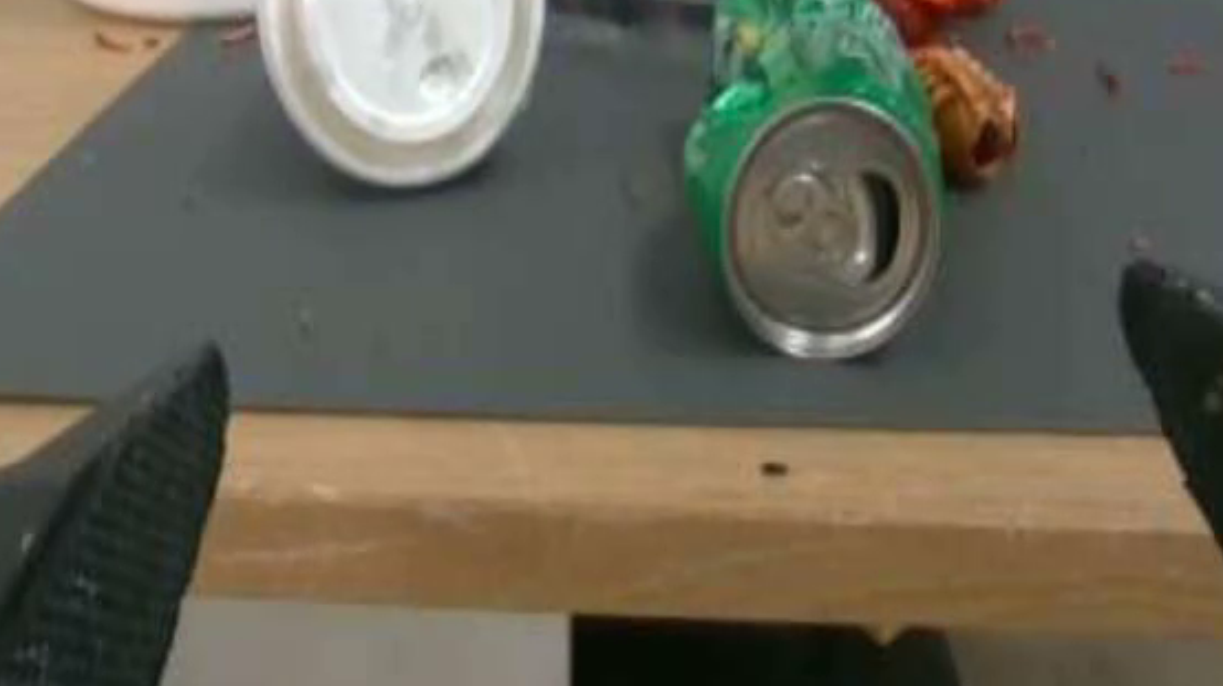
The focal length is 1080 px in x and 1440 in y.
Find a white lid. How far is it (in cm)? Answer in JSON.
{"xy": [398, 20], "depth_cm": 33.4}
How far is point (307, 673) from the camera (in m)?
1.141
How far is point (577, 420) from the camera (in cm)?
25.6
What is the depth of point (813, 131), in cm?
25.8
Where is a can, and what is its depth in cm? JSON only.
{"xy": [811, 159], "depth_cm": 26.1}
